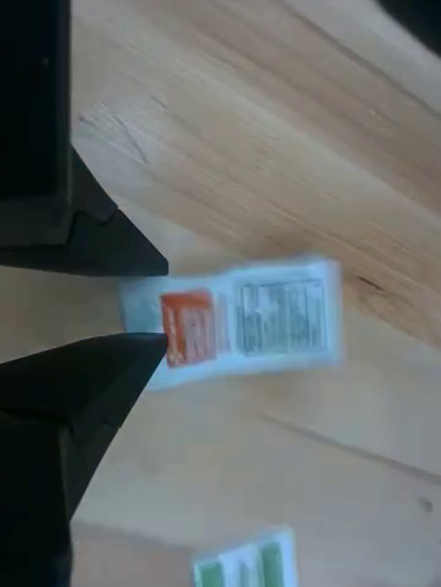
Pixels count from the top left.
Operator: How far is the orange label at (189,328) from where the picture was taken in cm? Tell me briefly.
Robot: Estimated at 11.5 centimeters.
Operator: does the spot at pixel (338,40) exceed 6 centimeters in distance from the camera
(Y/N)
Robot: Y
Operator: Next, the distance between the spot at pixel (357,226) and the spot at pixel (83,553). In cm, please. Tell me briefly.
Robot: About 12.9 centimeters apart.
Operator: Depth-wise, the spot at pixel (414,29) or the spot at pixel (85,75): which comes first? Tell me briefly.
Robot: The spot at pixel (85,75) is the nearer one.
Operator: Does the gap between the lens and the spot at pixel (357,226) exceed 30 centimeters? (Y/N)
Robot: N
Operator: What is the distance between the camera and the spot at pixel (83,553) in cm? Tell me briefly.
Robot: 11.4 centimeters, roughly.
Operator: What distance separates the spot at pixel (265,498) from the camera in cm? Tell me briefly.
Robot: 13.1 centimeters from the camera.
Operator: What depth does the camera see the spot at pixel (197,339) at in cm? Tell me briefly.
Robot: 11.6 centimeters, roughly.
